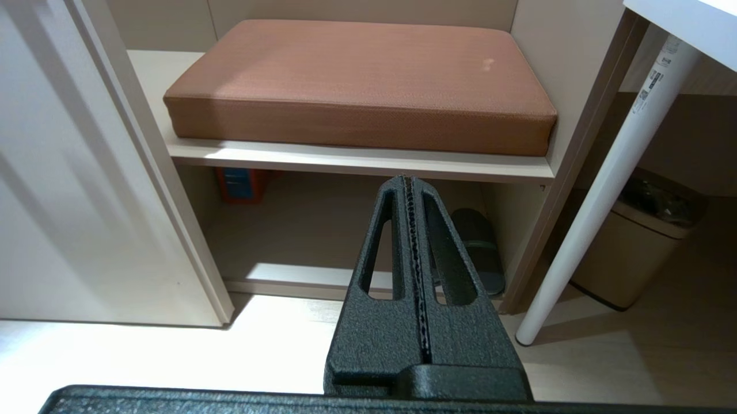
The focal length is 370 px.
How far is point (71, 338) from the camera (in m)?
0.818
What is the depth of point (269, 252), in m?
0.959
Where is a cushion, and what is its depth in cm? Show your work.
Position in the image: (363, 81)
Edges: (182, 74), (546, 94)
Span in pixels = sqrt((546 - 182)^2 + (94 - 74)^2) = 365 px
Actual span: about 65.8 cm
Depth = focal length * actual span / span in pixels = 370 * 65.8 / 365 = 66.7 cm
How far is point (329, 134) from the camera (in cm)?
66.5
